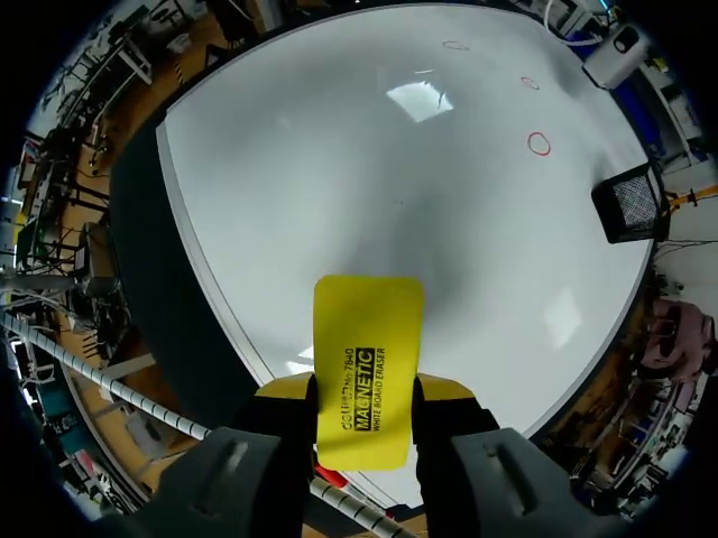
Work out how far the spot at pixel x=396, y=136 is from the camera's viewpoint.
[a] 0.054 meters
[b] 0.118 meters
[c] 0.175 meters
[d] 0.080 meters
c

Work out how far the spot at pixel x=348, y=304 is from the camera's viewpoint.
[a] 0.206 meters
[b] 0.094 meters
b

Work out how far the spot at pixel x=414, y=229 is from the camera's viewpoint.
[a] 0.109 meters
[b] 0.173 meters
b

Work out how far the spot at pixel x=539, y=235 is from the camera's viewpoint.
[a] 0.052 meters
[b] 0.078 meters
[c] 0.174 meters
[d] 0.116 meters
c

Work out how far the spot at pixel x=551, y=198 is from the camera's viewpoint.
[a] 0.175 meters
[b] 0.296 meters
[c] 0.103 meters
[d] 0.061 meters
a

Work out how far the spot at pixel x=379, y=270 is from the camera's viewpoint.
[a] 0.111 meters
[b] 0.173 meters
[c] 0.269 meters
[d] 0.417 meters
b

